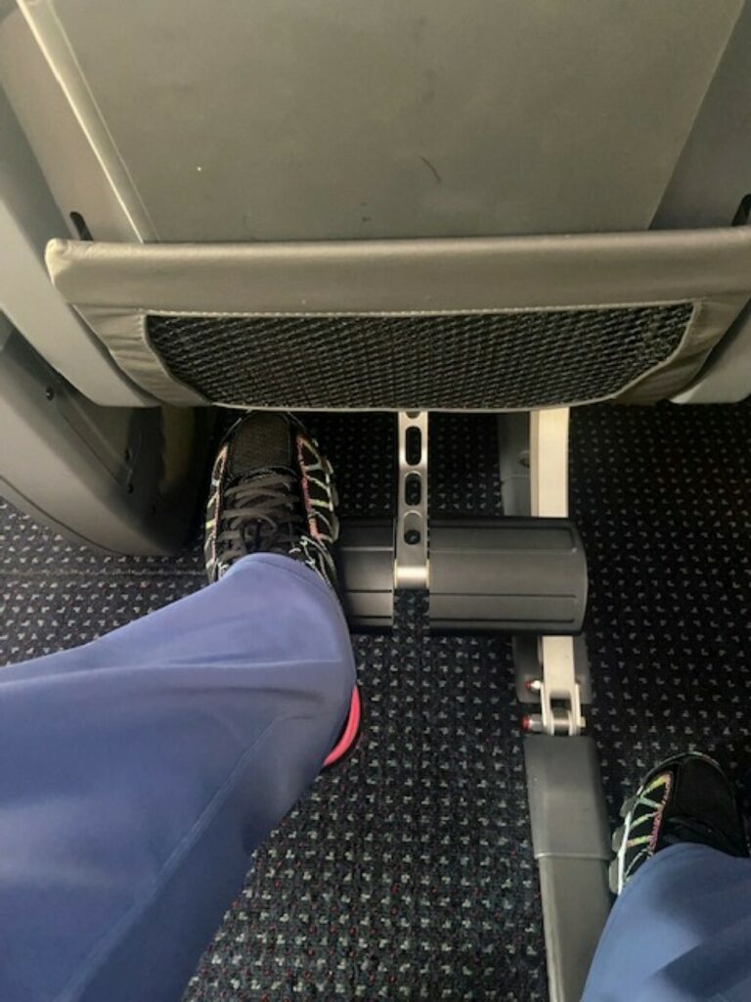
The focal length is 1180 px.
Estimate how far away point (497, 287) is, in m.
0.611
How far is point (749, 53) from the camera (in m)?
0.553
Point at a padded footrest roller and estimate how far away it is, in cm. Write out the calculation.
Position in the image: (474, 574)
Edges: (340, 570), (585, 578)
Span in pixels = √((585 − 340)² + (578 − 570)²) = 245 px
Actual span ≈ 17.9 cm
Depth = focal length × actual span ÷ span in pixels = 1180 × 17.9 ÷ 245 = 86.2 cm
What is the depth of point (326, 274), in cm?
60.6
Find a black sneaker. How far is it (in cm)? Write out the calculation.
Position in the image: (277, 510)
Edges: (249, 414), (345, 756)
Span in pixels = √((345 − 249)² + (756 − 414)²) = 355 px
Actual span ≈ 28.1 cm
Depth = focal length × actual span ÷ span in pixels = 1180 × 28.1 ÷ 355 = 93.4 cm
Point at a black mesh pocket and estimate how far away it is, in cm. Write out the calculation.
Position in the image: (419, 355)
Edges: (163, 363), (676, 346)
Span in pixels = √((676 − 163)² + (363 − 346)²) = 513 px
Actual span ≈ 29.6 cm
Depth = focal length × actual span ÷ span in pixels = 1180 × 29.6 ÷ 513 = 68.1 cm
